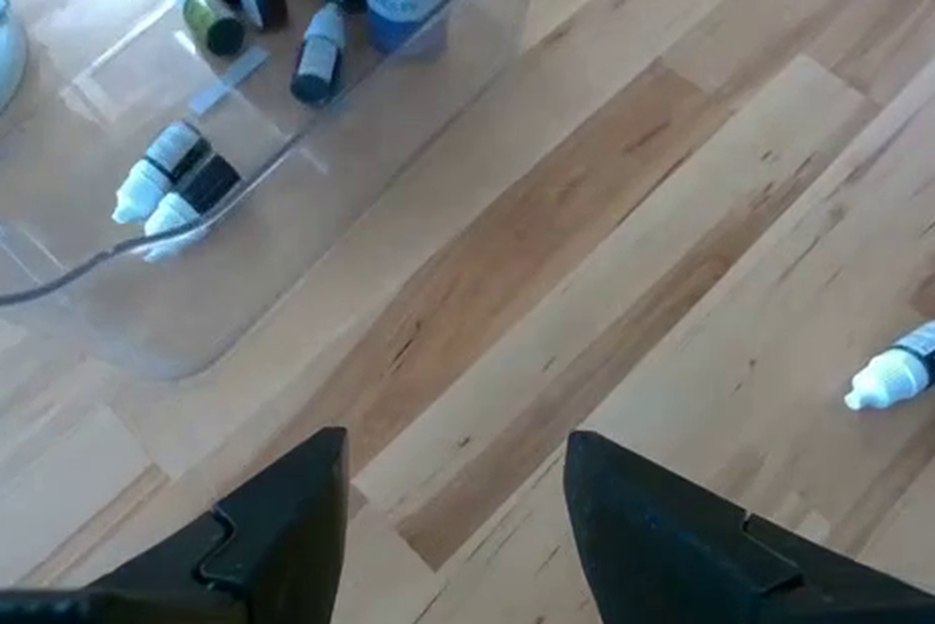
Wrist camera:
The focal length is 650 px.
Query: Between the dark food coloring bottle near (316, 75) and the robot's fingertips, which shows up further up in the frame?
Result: The dark food coloring bottle near (316, 75) is further up in the frame.
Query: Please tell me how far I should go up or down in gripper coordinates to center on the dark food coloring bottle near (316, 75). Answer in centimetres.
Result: For the arm to point straight at the dark food coloring bottle near (316, 75), its up/down shift in the gripper frame is 7.1 cm up.
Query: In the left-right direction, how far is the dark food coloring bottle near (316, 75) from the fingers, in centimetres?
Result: It's 5.1 cm left.
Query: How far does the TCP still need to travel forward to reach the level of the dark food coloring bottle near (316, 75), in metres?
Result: The dark food coloring bottle near (316, 75) is 0.212 m ahead.
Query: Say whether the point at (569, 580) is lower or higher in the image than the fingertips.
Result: The point at (569, 580) is lower in the image.
